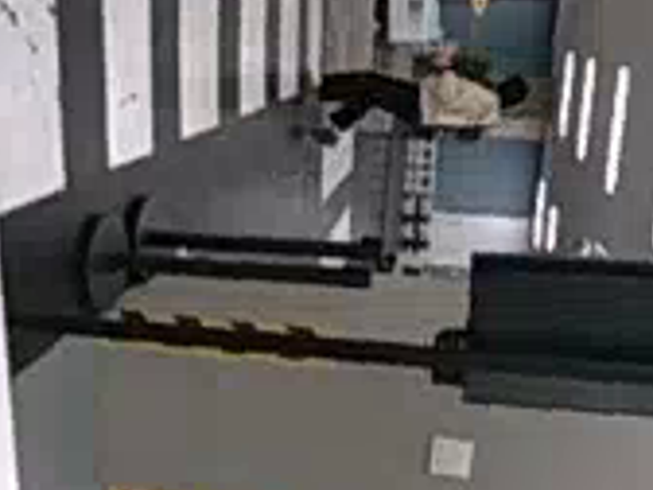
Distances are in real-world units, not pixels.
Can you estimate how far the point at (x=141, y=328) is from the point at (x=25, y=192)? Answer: about 622 millimetres
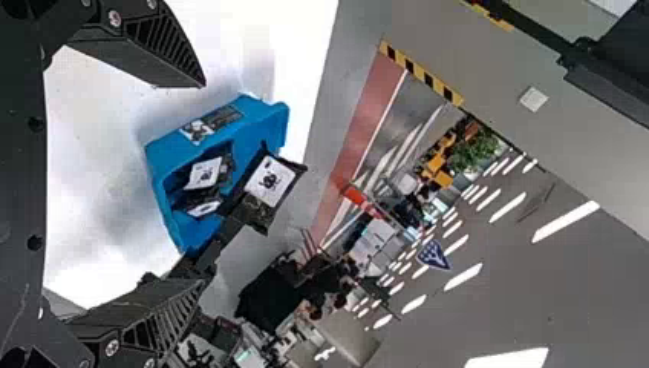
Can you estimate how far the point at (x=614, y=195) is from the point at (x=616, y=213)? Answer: about 143 millimetres
